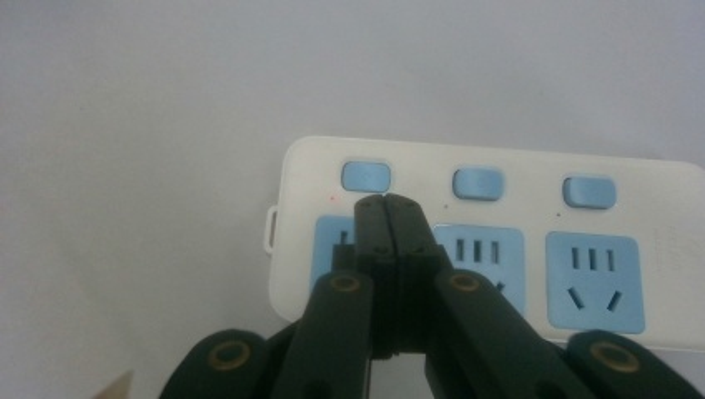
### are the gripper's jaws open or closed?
they look closed, with the two tips pressed together.

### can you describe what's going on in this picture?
a black robot gripper is reaching in from the bottom, in front of a white power strip with blue sockets and blue switches. the strip is lying on a plain pale grey surface. there's also a bit of something tan poking in at the bottom left corner.

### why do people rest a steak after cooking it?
resting lets the juices settle so less runs out when you cut it.

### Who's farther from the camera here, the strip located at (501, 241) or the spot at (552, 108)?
the spot at (552, 108)

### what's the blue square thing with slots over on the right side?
it's a power socket.

